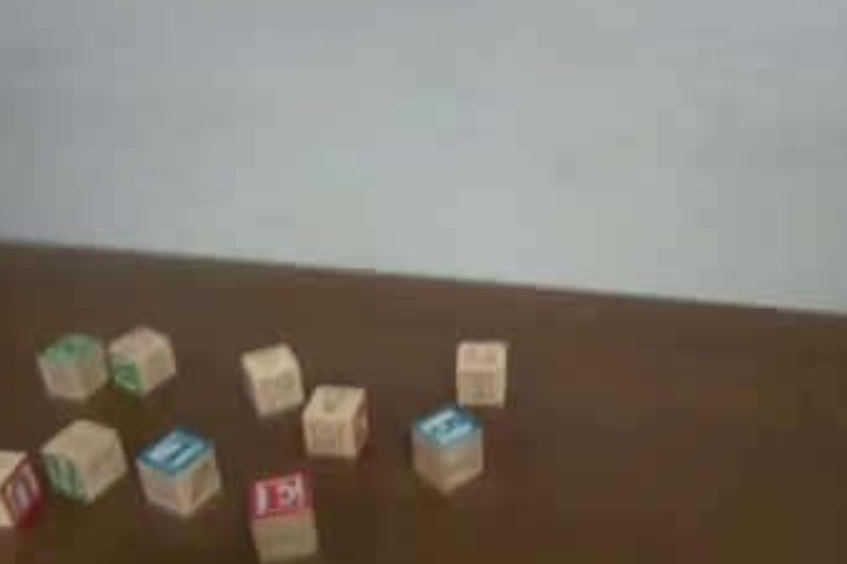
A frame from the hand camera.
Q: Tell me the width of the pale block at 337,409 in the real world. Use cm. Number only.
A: 4
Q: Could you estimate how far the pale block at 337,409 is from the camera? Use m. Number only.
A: 0.47
